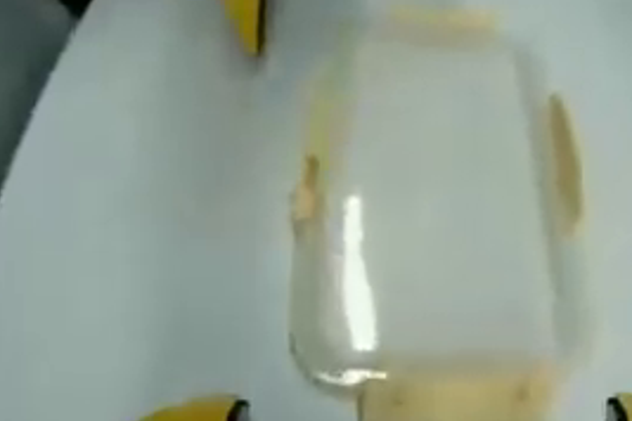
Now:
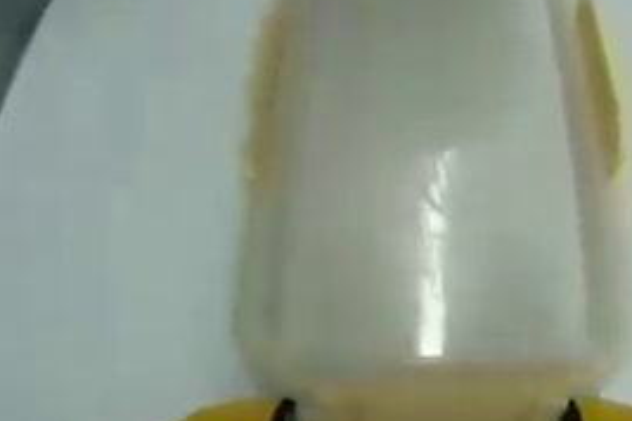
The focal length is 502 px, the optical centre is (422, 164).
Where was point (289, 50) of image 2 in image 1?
[305, 117]
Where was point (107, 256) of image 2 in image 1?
[149, 286]
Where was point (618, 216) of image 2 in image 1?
[572, 252]
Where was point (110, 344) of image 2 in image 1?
[155, 363]
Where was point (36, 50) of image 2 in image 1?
[54, 94]
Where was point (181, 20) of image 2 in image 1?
[201, 82]
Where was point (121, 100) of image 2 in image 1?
[151, 149]
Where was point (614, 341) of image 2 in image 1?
[576, 345]
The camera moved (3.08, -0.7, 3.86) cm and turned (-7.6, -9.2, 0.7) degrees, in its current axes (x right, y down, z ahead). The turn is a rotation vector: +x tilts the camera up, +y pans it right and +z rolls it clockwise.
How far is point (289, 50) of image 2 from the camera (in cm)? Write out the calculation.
Match in image 1: (305, 117)
Lens distortion: small
Without the rotation = (305, 117) rotated by (7.6, 9.2, -0.7) degrees = (385, 51)
Disparity in x = 385 - 289 = 96 px
Pixels from centre = 385 - 422 = -37 px
Depth = (focal length * move right - pixels from centre * move ahead) / disparity = (502 * 3.08 - (-37) * 3.86) / 96 = (1546.16 - (-142.82)) / 96 = 1688.98 / 96 = 17.6 cm
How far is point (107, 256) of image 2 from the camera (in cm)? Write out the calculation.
Match in image 1: (149, 286)
Lens distortion: too large to triangulate
Estimated depth: about 13.8 cm
